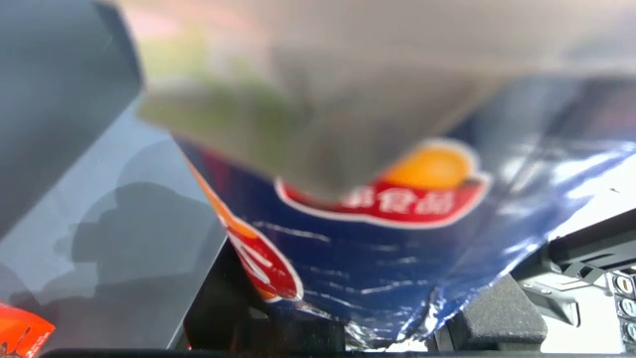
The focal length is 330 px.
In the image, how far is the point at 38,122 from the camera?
235 mm

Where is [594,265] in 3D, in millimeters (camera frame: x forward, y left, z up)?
(414, -357, -104)

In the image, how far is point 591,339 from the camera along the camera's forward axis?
0.591 meters

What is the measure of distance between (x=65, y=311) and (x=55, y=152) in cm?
11.3

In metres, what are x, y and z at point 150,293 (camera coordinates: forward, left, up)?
(0.202, 0.105, -0.069)

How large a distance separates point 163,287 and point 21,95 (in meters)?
0.185

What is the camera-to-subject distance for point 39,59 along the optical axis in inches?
10.19

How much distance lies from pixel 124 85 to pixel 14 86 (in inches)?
2.91

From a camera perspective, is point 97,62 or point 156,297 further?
point 97,62

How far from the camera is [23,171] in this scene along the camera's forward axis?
21.7 cm

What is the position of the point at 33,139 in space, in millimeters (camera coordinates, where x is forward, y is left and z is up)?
(229, 203, 31)

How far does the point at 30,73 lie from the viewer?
9.90 inches

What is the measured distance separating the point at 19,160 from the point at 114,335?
140 millimetres

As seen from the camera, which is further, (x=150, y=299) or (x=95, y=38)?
(x=95, y=38)

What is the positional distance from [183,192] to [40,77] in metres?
0.150

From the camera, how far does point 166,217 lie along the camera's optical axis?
0.227 metres

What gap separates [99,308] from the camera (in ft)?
0.628

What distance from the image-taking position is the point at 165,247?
218 mm

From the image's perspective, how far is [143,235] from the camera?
0.218 m

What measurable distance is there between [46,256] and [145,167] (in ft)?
0.266
